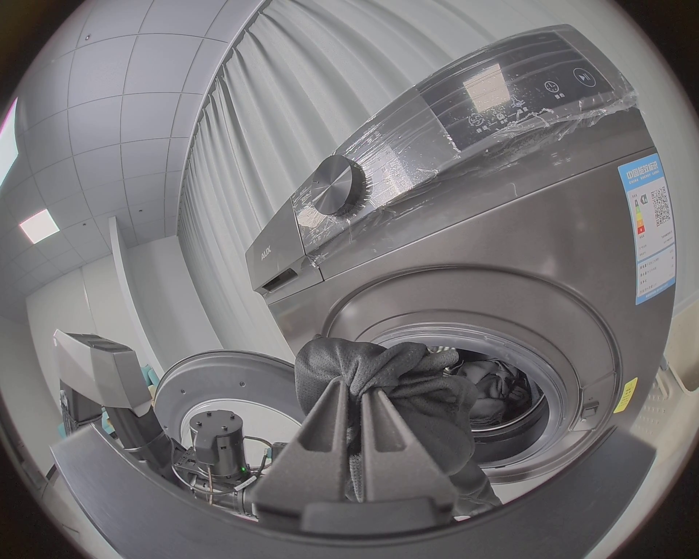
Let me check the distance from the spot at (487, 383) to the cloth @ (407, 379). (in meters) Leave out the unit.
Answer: 0.442
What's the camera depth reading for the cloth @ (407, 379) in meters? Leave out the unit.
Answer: 0.087
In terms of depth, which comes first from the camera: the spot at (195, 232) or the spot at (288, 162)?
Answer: spot at (288, 162)
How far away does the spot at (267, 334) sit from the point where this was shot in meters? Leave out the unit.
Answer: 1.613
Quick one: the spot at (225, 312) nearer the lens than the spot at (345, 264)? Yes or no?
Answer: no
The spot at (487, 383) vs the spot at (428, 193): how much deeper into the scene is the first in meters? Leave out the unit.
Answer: 0.216
